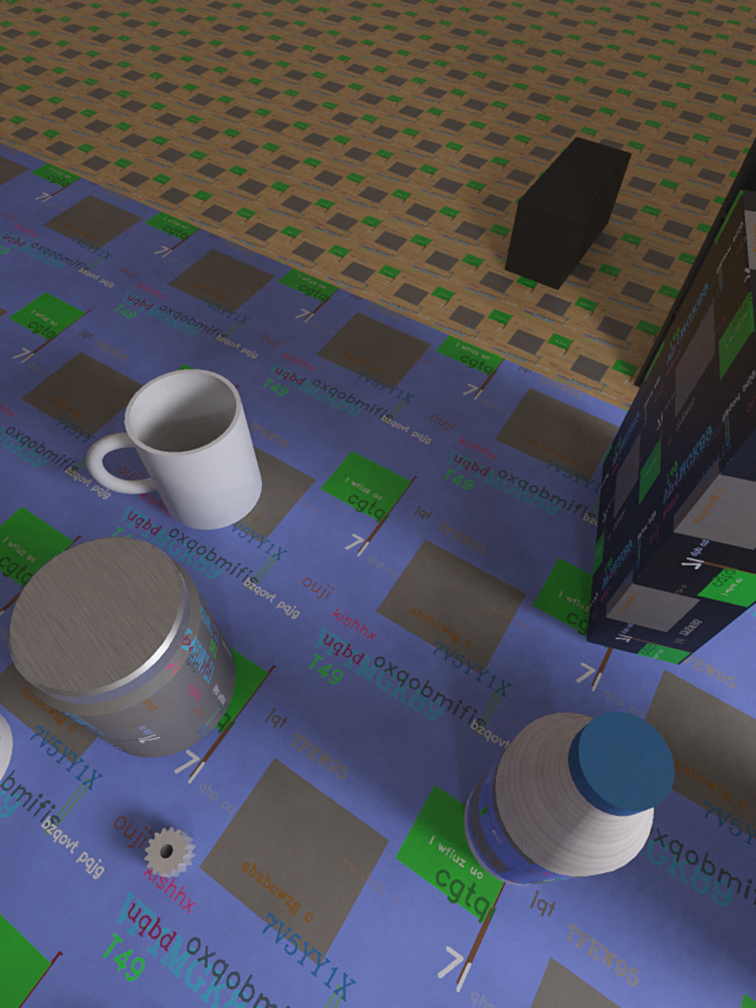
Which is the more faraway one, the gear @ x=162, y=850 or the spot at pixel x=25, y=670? The gear @ x=162, y=850 is more distant.
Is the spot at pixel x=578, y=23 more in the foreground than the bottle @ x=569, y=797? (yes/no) No
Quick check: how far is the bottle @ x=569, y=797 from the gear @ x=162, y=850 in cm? It's about 23.5cm.
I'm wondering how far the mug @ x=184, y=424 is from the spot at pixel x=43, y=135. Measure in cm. I get 245.3cm.
